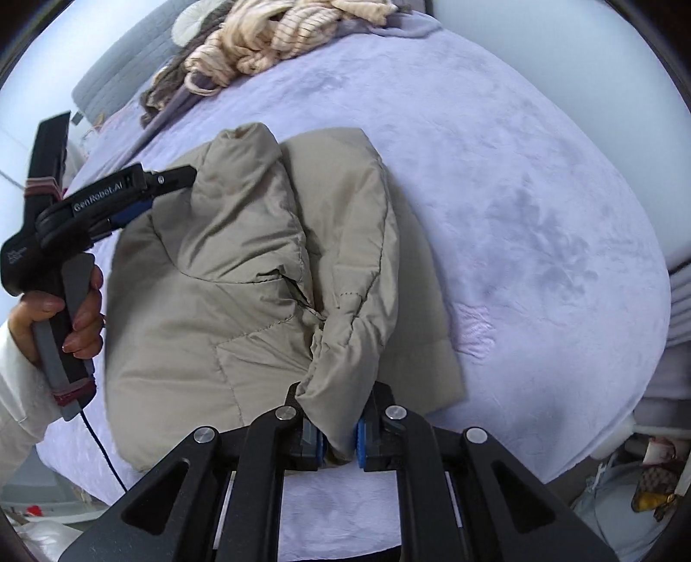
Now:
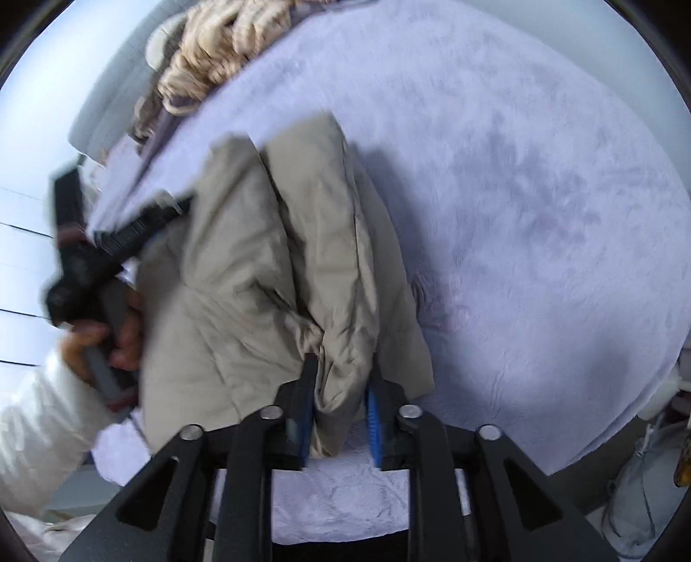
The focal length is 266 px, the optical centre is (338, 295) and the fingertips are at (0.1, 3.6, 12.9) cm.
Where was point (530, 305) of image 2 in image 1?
[542, 338]
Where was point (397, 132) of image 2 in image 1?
[440, 172]
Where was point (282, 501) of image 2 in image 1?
[291, 519]
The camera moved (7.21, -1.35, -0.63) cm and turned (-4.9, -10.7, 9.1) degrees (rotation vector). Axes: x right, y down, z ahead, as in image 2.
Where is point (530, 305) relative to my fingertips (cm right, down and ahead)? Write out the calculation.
In image 1: (542, 338)
Lens distortion: too large to triangulate
Estimated depth ~ 14.6 cm
Right of the camera ~ 13.0 cm
Down from the camera ~ 0.7 cm
Offset = (right, down, depth) - fingertips = (13.0, 0.7, 14.6) - (0.1, 3.6, 12.9) = (12.9, -2.9, 1.7) cm
Would closing now pinch that exact spot? no
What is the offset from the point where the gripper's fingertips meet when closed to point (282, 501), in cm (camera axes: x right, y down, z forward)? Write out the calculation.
In image 1: (291, 519)
Lens distortion: too large to triangulate
Estimated depth ~ 18.9 cm
Right of the camera ~ -5.3 cm
Down from the camera ~ 19.2 cm
Offset = (right, down, depth) - fingertips = (-5.3, 19.2, 18.9) - (0.1, 3.6, 12.9) = (-5.4, 15.6, 6.0) cm
Would closing now pinch that exact spot? no
